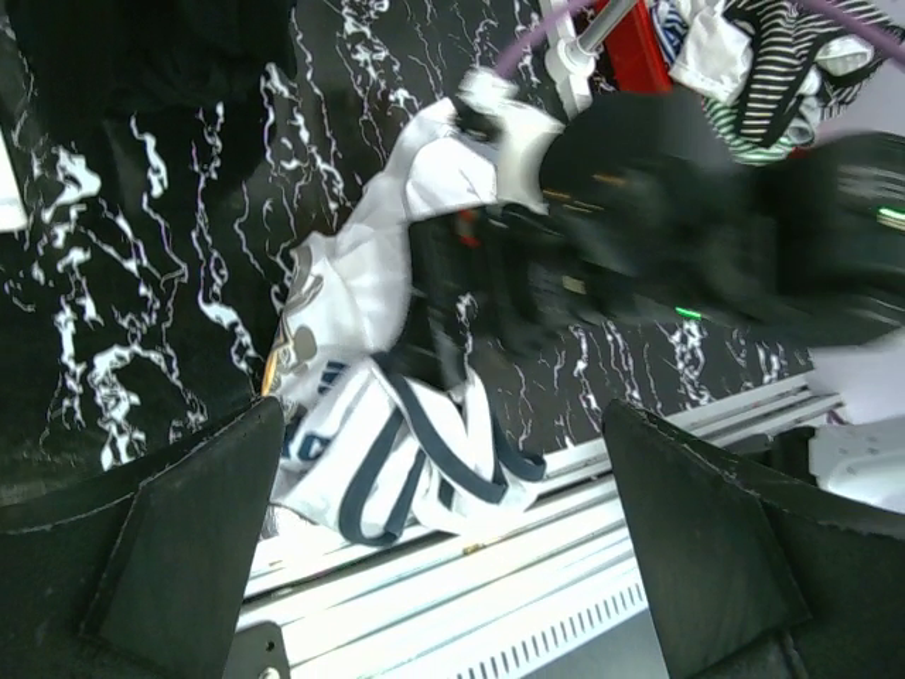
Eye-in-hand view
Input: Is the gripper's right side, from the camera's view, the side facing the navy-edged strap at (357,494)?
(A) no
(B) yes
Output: A
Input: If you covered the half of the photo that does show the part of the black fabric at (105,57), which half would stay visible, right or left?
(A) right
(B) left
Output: A
